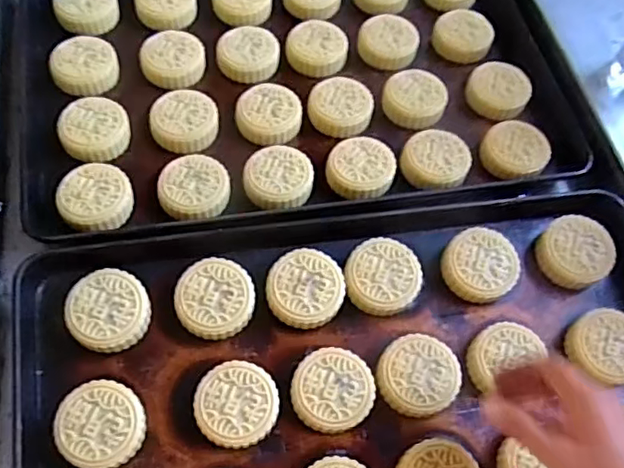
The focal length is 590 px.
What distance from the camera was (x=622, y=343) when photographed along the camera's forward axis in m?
0.548

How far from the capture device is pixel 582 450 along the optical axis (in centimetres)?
37.7

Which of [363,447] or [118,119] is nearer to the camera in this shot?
[363,447]

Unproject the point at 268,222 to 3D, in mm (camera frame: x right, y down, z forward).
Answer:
(-43, -10, 584)

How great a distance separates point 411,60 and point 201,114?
0.267 metres

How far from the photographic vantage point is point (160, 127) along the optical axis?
63.9 centimetres

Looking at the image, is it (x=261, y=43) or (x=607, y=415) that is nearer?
(x=607, y=415)

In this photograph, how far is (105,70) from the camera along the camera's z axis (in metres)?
0.681

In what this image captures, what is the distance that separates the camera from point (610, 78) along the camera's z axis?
713mm

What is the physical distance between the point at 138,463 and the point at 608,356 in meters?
0.431

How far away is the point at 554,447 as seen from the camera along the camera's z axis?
1.264ft

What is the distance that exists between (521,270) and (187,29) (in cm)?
48.6

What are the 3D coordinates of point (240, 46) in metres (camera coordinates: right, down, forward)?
(-0.083, -0.215, 0.711)

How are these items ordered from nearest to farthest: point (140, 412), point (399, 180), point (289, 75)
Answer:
point (140, 412)
point (399, 180)
point (289, 75)

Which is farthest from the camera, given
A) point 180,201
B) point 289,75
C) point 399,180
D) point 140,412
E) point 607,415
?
point 289,75

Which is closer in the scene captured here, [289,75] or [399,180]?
[399,180]

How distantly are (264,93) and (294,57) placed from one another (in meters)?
0.075

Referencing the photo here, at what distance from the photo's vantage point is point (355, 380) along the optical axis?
1.660ft

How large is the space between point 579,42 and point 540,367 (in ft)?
1.616

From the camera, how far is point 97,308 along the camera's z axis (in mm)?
507

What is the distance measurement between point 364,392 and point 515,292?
0.193 m

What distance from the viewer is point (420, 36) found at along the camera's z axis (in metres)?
0.766

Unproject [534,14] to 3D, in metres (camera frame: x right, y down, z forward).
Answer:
(0.271, -0.264, 0.764)
